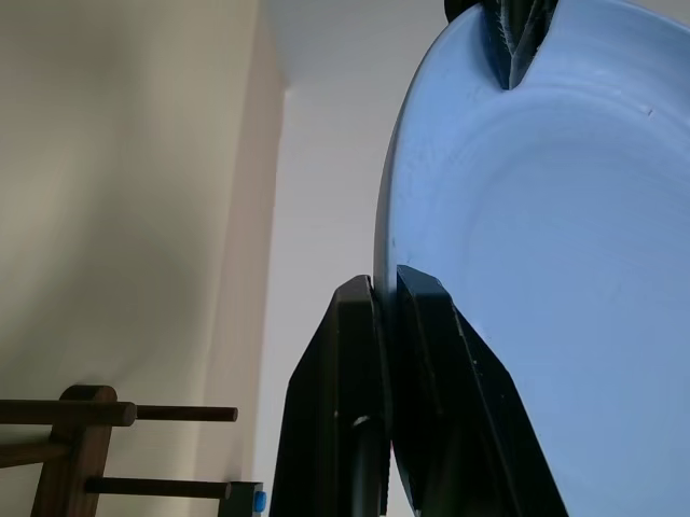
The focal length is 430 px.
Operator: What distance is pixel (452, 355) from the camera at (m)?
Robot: 0.067 m
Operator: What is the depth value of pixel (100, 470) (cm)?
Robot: 25.8 cm
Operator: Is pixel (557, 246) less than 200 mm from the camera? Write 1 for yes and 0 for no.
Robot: 1
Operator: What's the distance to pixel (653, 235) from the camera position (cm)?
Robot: 15.0 cm
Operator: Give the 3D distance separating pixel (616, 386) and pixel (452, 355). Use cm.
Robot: 8.8 cm
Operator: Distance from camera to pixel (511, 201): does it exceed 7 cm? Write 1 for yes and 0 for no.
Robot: 1
